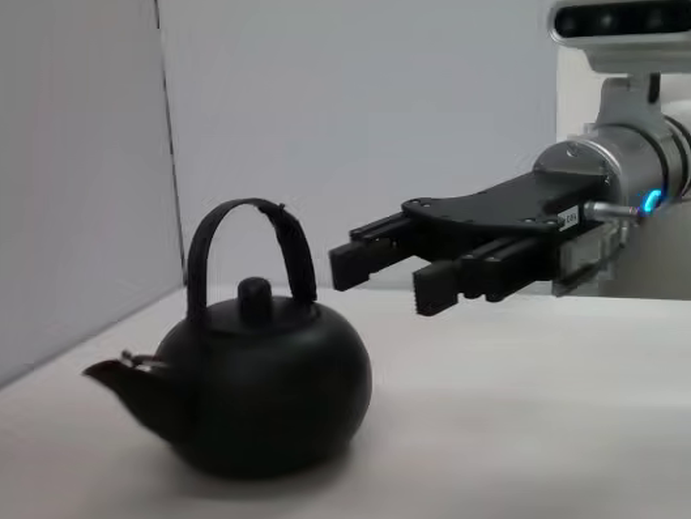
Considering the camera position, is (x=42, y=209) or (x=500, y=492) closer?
(x=500, y=492)

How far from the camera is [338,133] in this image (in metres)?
0.80

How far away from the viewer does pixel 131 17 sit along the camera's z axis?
0.76 meters

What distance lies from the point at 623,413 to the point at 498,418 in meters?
0.08

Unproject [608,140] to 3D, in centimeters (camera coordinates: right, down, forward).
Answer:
(12.5, -5.7, 37.9)

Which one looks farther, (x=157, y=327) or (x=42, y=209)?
(x=157, y=327)

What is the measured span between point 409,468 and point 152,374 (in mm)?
159

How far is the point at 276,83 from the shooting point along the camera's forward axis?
0.80 metres

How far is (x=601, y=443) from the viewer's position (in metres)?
0.48

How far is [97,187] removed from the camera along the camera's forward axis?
0.72 metres

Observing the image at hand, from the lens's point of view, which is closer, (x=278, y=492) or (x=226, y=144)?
(x=278, y=492)

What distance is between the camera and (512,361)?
621 mm

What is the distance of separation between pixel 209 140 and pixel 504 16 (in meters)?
0.32

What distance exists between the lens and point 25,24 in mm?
627

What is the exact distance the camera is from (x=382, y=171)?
31.49 inches

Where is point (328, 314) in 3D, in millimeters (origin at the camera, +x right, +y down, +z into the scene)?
(-10, 33, 483)

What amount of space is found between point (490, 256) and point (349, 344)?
165mm
